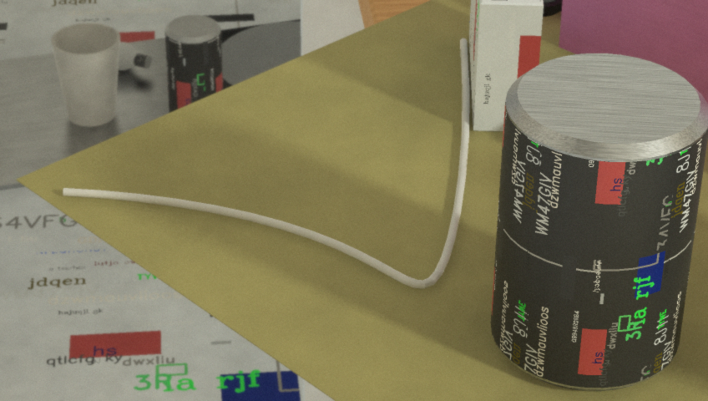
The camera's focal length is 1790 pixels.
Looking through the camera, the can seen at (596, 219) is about 63 centimeters away.
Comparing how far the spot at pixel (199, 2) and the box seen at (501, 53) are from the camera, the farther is the spot at pixel (199, 2).
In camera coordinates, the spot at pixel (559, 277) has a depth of 65 centimeters.
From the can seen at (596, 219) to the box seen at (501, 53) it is 20 centimeters.
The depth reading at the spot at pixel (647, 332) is 67 centimeters.
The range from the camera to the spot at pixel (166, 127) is 84 centimeters.
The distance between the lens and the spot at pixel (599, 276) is 65 centimeters.
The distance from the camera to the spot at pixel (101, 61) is 210 centimeters.
